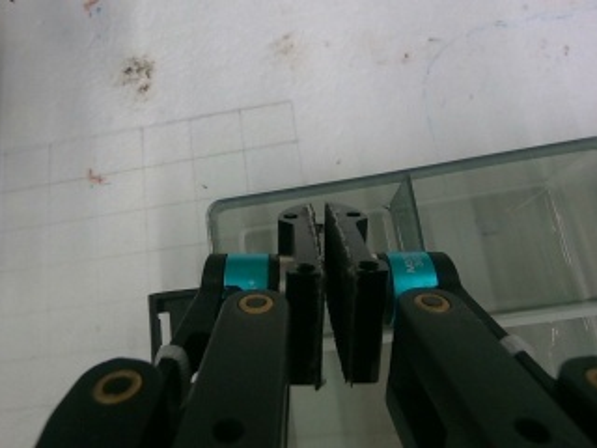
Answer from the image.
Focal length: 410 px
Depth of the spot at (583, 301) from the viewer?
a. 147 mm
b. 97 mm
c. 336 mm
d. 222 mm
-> a
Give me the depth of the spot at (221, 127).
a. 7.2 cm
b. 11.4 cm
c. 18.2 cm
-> c
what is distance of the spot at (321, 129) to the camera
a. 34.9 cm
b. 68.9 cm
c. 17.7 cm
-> c
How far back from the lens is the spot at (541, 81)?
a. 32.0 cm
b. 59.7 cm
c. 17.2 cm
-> c
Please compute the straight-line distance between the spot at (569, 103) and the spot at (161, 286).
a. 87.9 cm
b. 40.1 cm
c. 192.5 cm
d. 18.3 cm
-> d
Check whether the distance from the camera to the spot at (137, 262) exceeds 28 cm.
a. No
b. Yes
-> a
